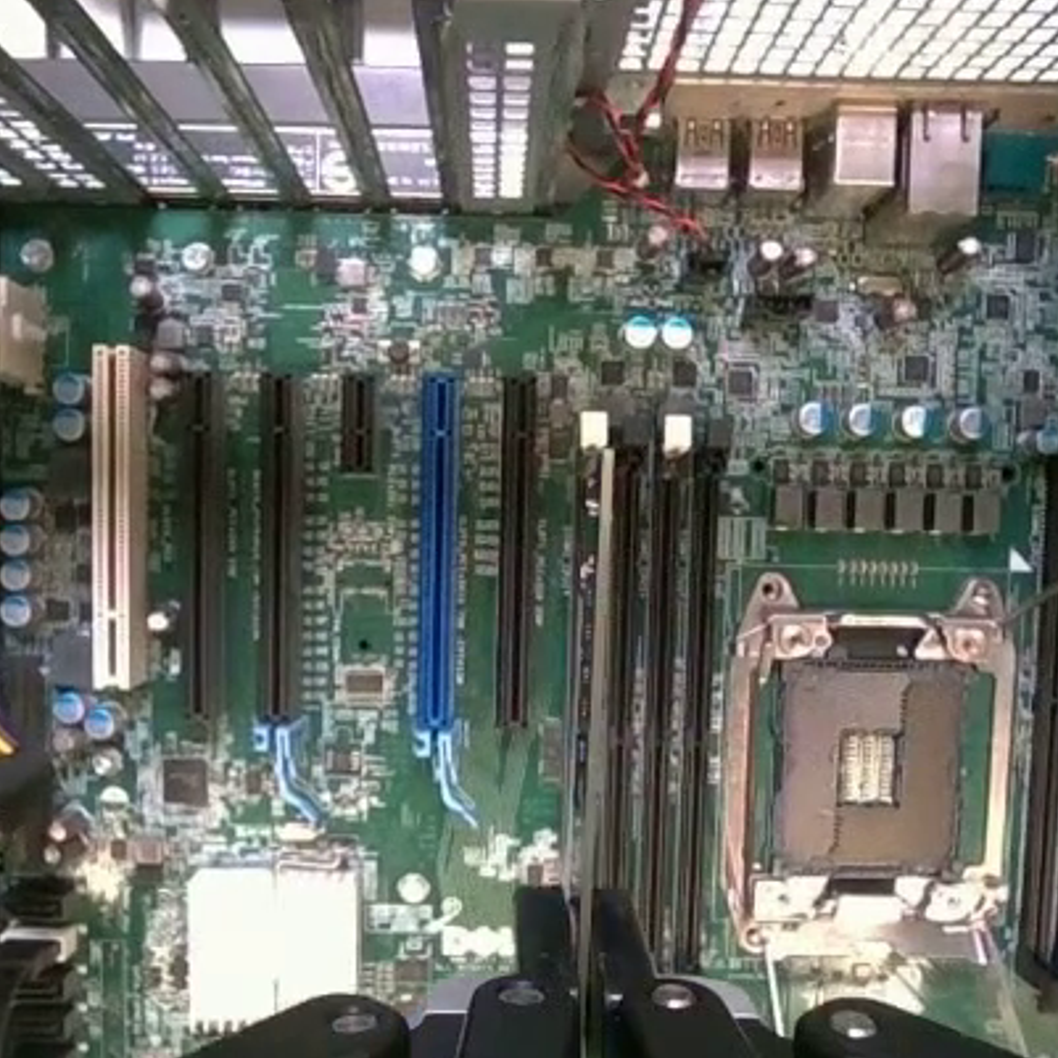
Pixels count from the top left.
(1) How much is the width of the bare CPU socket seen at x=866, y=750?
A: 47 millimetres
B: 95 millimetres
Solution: A
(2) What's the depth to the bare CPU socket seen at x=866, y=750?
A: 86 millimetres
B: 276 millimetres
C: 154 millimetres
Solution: B
